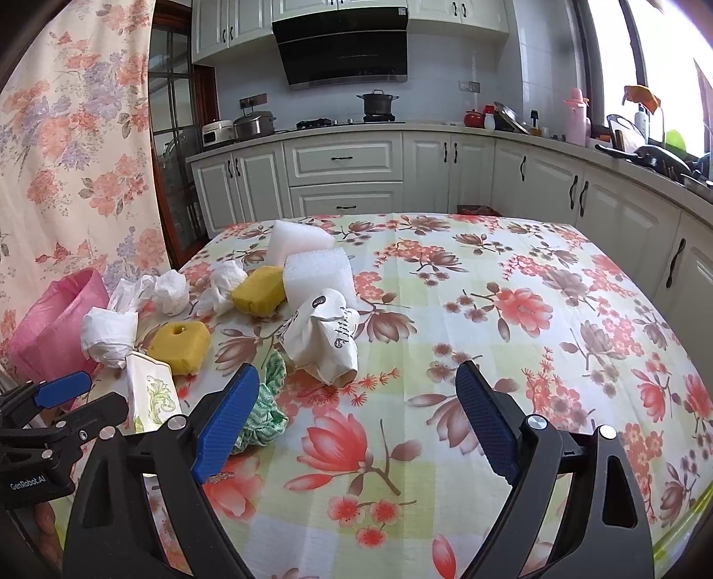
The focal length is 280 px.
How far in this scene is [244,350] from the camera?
25.4 cm

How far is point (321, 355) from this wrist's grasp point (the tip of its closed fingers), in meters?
0.085

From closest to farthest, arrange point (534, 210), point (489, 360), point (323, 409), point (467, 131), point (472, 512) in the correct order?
point (472, 512)
point (323, 409)
point (489, 360)
point (534, 210)
point (467, 131)

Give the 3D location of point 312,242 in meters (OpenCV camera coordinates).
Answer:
(-0.065, -0.073, 0.381)

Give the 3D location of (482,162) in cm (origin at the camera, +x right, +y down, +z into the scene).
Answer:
(77.0, -81.7, 144.3)

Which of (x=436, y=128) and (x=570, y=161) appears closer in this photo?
(x=570, y=161)

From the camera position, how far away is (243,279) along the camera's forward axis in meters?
0.307

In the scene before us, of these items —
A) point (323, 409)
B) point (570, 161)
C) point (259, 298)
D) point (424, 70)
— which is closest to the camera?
point (323, 409)

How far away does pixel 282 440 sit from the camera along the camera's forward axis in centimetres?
17.7

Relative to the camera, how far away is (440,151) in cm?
144.8

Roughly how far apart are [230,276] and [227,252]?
0.619 feet

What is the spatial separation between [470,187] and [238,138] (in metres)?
1.621

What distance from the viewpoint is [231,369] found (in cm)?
23.5

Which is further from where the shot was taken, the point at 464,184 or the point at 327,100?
the point at 327,100

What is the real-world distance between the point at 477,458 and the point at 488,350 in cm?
10.8

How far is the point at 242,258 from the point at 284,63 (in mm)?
1938

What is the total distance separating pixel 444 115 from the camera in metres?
1.715

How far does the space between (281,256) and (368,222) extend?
201mm

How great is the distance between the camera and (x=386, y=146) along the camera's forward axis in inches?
57.87

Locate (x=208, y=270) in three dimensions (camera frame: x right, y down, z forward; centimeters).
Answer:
(-24.5, -3.9, 40.4)

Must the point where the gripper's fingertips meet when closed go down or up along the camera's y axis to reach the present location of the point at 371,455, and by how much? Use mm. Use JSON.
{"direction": "down", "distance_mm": 74}

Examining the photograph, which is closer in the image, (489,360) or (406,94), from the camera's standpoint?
(489,360)

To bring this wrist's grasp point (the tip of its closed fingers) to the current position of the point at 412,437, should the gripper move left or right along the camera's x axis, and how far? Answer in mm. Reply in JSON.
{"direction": "right", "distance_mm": 38}

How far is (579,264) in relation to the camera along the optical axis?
347 mm

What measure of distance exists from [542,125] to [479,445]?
77.65 inches

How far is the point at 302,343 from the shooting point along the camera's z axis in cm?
20.7

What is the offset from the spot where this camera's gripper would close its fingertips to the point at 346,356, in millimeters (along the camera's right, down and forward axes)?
(-10, 9, 70)
